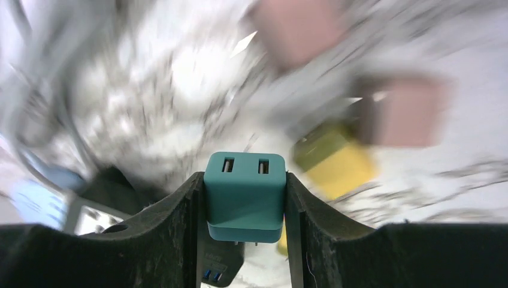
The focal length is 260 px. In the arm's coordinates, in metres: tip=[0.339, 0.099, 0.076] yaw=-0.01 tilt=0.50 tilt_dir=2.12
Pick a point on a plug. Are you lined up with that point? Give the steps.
Plug: pixel (244, 178)
Where the gripper would land: (246, 178)
Error right in the image ≈ 0.006 m
Error up in the image ≈ 0.013 m
Image right, in the arm's axes = (cos(yaw), sin(yaw)) = (cos(-0.01), sin(-0.01)) = (1.000, -0.010)
Image up, in the arm's axes = (-sin(yaw), cos(yaw)) = (0.010, 1.000)
Move = error right * image right + error up * image up = 0.006 * (1.000, -0.010) + 0.013 * (0.010, 1.000) = (0.006, 0.013) m
Target = tip + move = (0.339, 0.099) + (0.006, 0.013) = (0.345, 0.112) m
Length of the move = sqrt(0.006^2 + 0.013^2) = 0.014 m
Lined up (within 0.02 m)? 0.014 < 0.02, so yes
